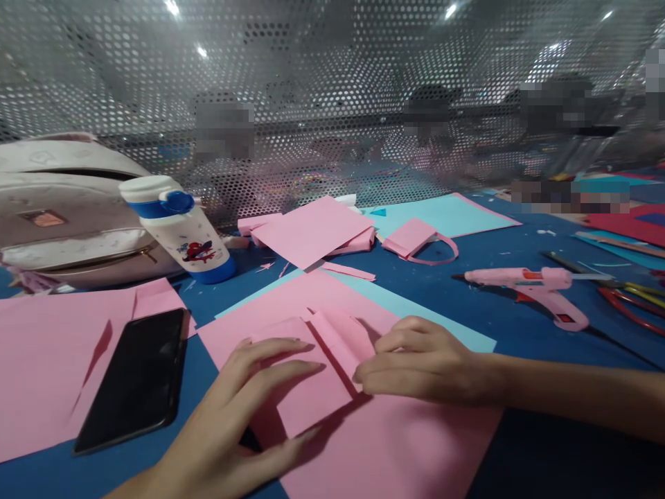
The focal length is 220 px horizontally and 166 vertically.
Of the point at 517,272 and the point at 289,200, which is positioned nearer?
the point at 517,272

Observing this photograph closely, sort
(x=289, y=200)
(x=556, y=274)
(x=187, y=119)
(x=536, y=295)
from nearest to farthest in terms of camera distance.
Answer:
(x=556, y=274)
(x=536, y=295)
(x=289, y=200)
(x=187, y=119)

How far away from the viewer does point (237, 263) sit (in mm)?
416

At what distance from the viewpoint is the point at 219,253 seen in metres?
0.335

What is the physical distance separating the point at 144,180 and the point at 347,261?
0.328 metres

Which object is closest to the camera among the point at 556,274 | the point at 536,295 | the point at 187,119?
the point at 556,274

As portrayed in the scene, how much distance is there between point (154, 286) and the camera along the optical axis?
1.085 ft

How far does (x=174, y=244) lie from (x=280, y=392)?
0.263 meters

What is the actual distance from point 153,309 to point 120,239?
5.68 inches

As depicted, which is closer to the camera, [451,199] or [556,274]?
[556,274]

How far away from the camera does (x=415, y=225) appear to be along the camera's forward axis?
0.429 m

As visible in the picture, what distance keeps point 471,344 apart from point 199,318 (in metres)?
0.359

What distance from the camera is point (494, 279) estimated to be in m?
0.302

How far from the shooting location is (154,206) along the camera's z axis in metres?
0.242

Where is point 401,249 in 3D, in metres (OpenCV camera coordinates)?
(0.123, 0.001, 0.389)

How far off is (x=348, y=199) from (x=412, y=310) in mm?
334

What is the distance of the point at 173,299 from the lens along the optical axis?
331mm

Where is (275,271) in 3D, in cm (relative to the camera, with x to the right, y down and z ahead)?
(-10.3, 5.2, 38.4)

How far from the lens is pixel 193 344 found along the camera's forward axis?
0.900 ft

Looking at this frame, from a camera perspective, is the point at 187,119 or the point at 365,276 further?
the point at 187,119

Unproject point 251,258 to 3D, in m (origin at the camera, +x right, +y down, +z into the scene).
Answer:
(-0.164, 0.023, 0.429)

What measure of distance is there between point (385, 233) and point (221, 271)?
0.336 meters

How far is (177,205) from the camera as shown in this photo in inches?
9.81
